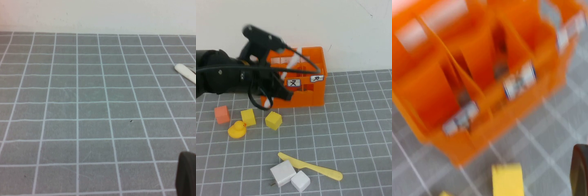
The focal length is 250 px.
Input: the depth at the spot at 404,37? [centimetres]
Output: Roughly 31.9 centimeters.
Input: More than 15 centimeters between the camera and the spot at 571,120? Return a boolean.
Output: True
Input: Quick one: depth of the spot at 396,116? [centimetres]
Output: Roughly 37.6 centimeters.
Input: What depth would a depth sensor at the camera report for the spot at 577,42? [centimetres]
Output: Roughly 41.3 centimeters.
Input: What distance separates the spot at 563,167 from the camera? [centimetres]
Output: Roughly 32.1 centimeters.
